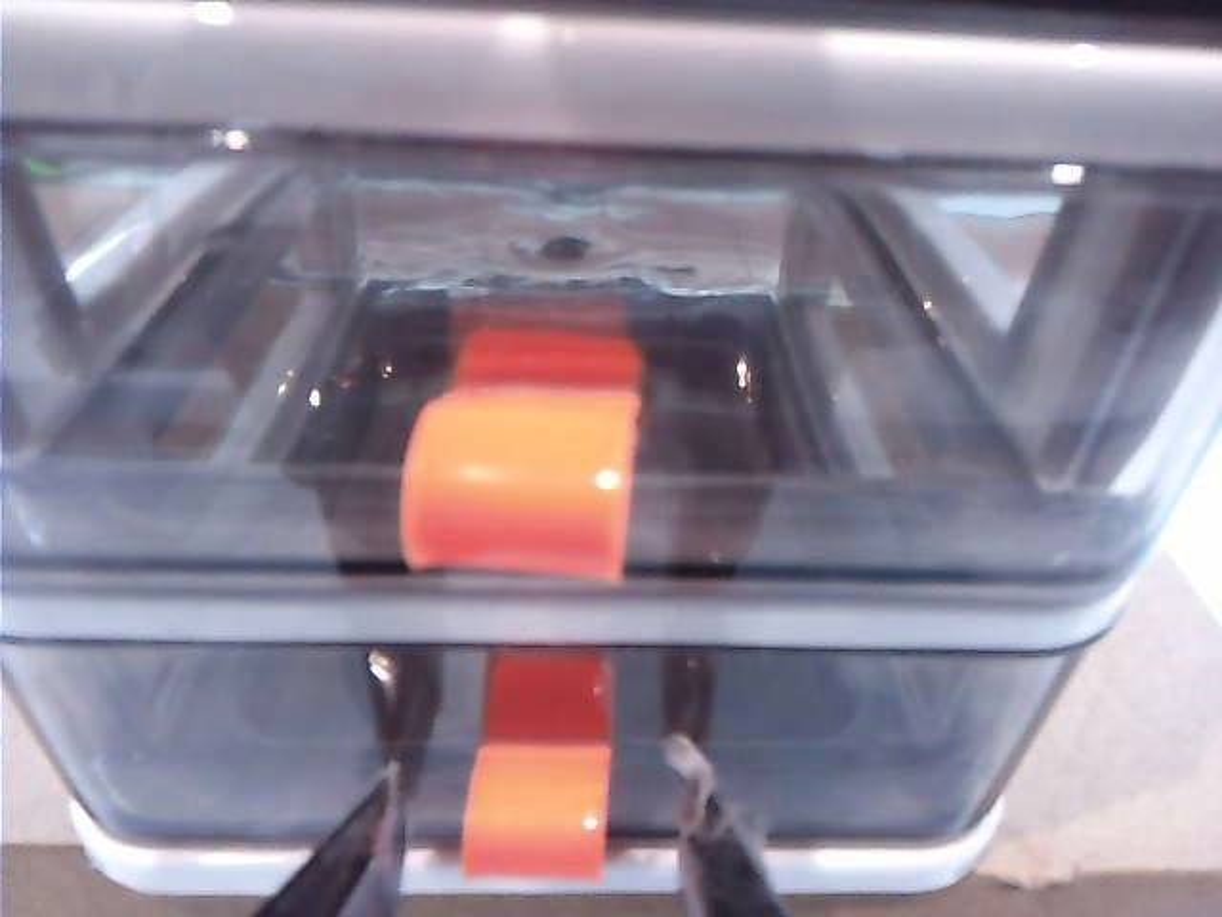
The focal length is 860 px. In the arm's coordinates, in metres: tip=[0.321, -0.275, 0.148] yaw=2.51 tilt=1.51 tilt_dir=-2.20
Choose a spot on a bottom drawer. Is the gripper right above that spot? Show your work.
Bottom drawer: at (287, 738)
Going straight down, the gripper lands at: (542, 808)
Error right in the picture: about -0.033 m
Error up in the picture: about 0.014 m
Picture right, in the arm's axes = (cos(yaw), sin(yaw)) = (cos(2.51), sin(2.51)) = (-0.807, 0.590)
Picture up, in the arm's axes = (-sin(yaw), cos(yaw)) = (-0.590, -0.807)
Move = error right * picture right + error up * picture up = -0.033 * (-0.807, 0.590) + 0.014 * (-0.590, -0.807) = (0.018, -0.031) m
Goal = tip + move = (0.321, -0.275) + (0.018, -0.031) = (0.339, -0.306) m
Distance to move = sqrt(0.018^2 + (-0.031)^2) = 0.036 m
Lined up (within 0.02 m)? 0.036 >= 0.02, so no
